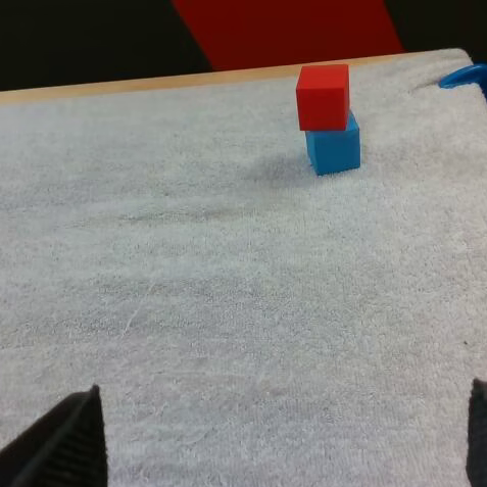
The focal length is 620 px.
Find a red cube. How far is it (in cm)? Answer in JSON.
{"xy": [323, 86], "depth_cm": 49.9}
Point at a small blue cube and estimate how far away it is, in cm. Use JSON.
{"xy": [334, 150], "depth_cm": 53.2}
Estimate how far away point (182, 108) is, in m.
0.66
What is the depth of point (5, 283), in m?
0.49
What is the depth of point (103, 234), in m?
0.52
